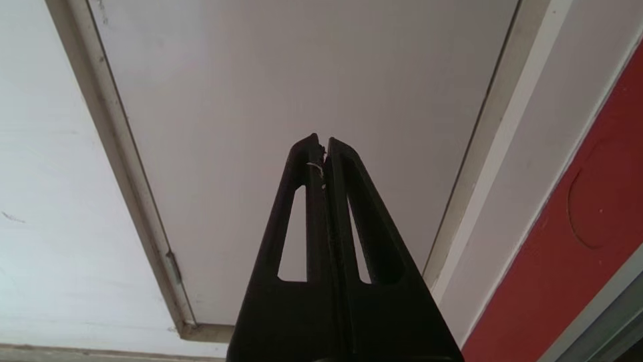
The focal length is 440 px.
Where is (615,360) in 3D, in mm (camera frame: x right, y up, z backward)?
(403, -247, -635)

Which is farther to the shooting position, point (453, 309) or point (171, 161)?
point (453, 309)

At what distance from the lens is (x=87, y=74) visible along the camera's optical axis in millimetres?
546

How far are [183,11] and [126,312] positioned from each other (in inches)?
29.05

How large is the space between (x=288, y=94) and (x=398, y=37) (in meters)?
0.16

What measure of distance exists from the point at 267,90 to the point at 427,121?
227 millimetres

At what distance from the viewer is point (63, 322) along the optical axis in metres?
1.01

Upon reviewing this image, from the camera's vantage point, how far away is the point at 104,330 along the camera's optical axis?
1029mm

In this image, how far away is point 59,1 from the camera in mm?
480

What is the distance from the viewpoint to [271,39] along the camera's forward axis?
530 millimetres

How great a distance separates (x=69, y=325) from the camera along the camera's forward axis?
101.7 cm

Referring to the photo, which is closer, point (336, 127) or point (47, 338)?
point (336, 127)

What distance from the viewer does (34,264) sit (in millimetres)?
828

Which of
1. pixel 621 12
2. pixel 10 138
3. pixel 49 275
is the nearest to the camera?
pixel 621 12

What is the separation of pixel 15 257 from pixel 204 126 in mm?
532

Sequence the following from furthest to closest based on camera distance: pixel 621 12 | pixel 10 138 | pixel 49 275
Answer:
pixel 49 275
pixel 10 138
pixel 621 12

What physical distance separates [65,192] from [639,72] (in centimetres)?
80.0

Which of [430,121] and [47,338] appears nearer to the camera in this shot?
[430,121]

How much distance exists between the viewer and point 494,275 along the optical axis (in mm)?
809

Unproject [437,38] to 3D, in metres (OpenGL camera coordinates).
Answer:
(0.139, 0.173, -0.533)

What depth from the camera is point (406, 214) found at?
2.483 ft

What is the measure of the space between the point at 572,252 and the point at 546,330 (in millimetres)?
135

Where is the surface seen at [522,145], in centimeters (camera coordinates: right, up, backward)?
(26.9, 4.9, -60.8)
